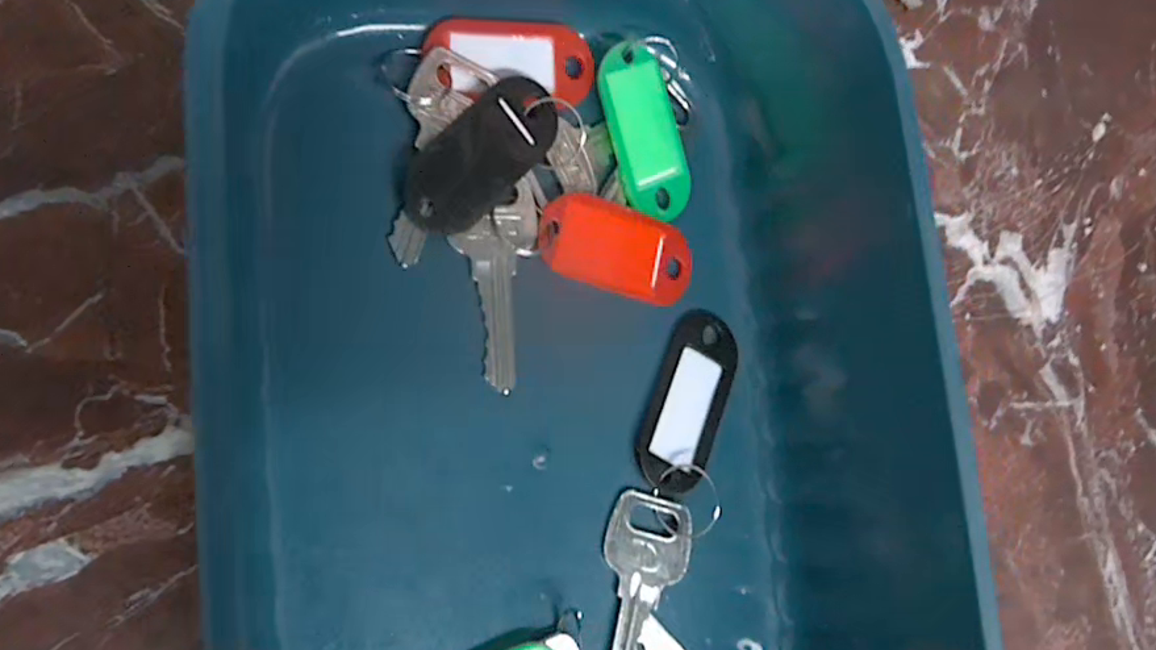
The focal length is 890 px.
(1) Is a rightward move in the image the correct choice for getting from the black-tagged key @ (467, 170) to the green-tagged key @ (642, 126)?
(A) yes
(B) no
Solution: (A)
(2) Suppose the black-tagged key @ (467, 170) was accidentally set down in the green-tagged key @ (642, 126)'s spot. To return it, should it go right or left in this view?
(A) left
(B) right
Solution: (A)
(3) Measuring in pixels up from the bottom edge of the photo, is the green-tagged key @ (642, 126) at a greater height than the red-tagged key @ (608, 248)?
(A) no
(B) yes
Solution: (B)
